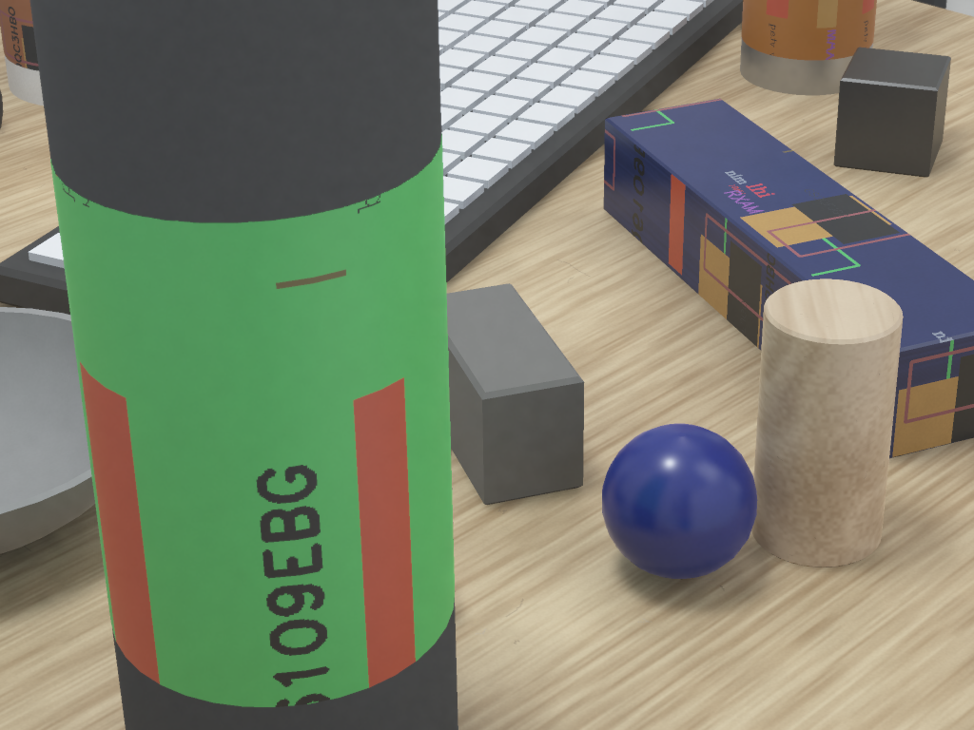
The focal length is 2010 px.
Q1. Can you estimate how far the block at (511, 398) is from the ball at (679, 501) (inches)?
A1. 2.5

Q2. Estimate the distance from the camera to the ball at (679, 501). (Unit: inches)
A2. 19.5

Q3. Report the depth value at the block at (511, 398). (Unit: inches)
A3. 21.1

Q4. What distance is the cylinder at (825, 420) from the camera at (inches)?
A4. 19.7

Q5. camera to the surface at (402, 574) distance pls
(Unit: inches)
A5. 16.3

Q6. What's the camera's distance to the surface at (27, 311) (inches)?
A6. 23.2

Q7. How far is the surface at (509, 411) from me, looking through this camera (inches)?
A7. 21.2

